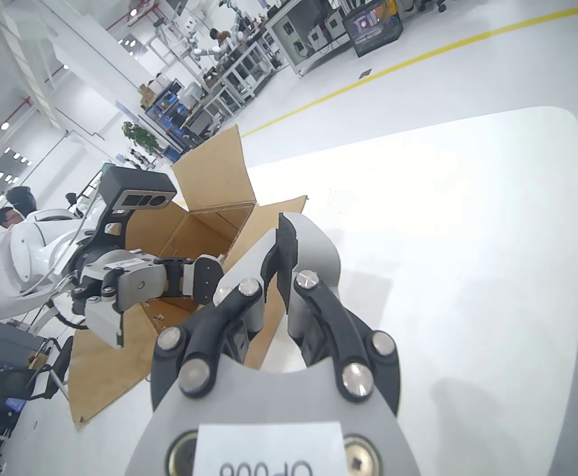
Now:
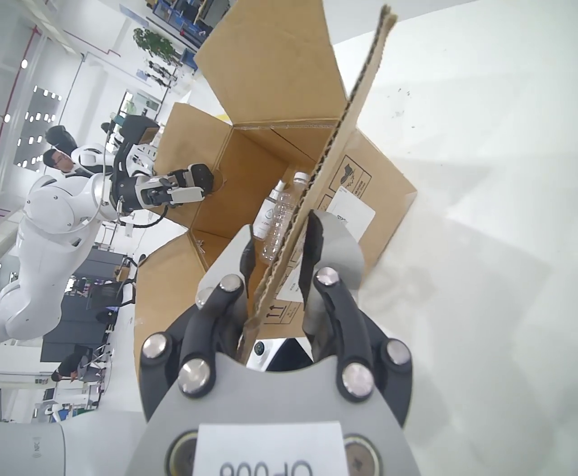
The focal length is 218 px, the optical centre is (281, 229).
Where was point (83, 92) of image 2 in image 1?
[55, 163]
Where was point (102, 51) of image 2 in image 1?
[87, 132]
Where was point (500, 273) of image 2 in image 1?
[405, 307]
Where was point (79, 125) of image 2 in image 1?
[41, 191]
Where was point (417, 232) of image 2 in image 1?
[348, 284]
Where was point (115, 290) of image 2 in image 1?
[26, 379]
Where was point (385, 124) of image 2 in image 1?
[323, 209]
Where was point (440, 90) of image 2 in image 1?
[356, 189]
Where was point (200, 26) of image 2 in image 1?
[185, 131]
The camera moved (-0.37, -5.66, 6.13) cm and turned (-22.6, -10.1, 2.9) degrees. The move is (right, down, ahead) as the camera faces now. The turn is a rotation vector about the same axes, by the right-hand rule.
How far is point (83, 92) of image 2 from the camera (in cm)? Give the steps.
In image 1: (55, 163)
Lens distortion: too large to triangulate
Depth by eye ≈ 487.8 cm
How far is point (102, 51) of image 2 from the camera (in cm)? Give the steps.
In image 1: (87, 132)
Lens distortion: too large to triangulate
Depth by eye ≈ 455.3 cm
